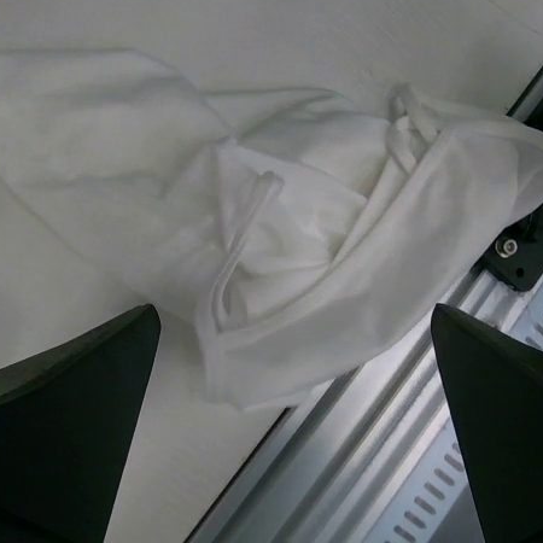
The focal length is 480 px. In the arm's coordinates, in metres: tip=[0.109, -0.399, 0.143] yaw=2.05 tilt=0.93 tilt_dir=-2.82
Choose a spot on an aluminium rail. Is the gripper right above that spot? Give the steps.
Aluminium rail: pixel (416, 410)
Spot straight below the gripper: (254, 297)
Offset right in the image ~ 0.106 m
Offset up in the image ~ -0.075 m
Image right, in the arm's axes = (cos(yaw), sin(yaw)) = (cos(2.05), sin(2.05)) = (-0.461, 0.887)
Image up, in the arm's axes = (-sin(yaw), cos(yaw)) = (-0.887, -0.461)
Move = offset right * image right + offset up * image up = 0.106 * (-0.461, 0.887) + (-0.075) * (-0.887, -0.461) = (0.018, 0.129) m
New position = tip + move = (0.109, -0.399) + (0.018, 0.129) = (0.127, -0.270) m
Length of the move = sqrt(0.018**2 + 0.129**2) = 0.130 m
Lined up (within 0.02 m)? 0.130 >= 0.02, so no
